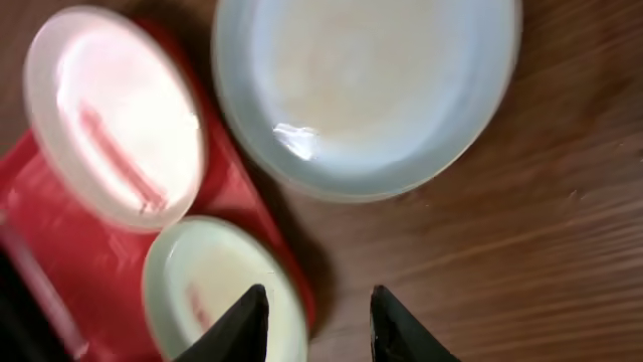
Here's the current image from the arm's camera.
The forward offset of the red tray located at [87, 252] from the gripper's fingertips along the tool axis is 0.236 meters.
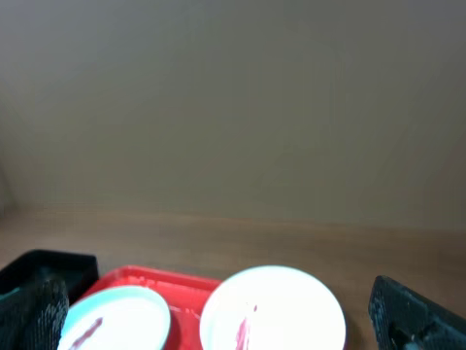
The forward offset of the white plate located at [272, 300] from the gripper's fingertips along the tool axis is 0.267 meters.
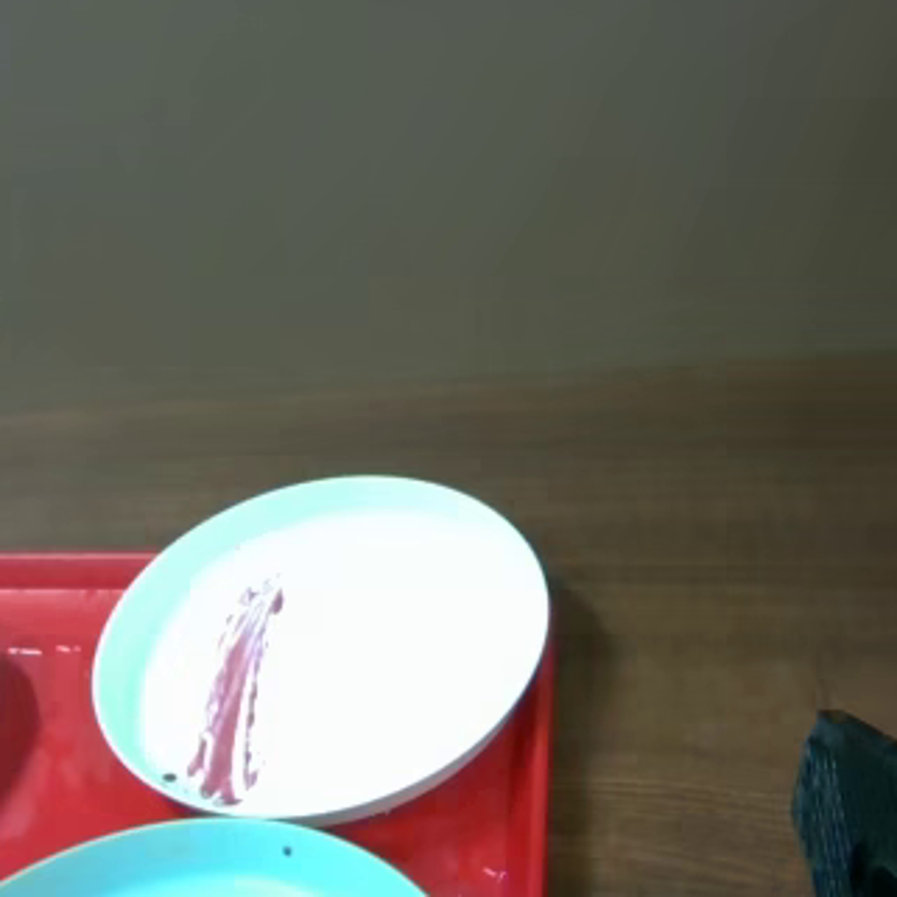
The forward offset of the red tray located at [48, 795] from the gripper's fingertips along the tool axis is 0.179 meters.
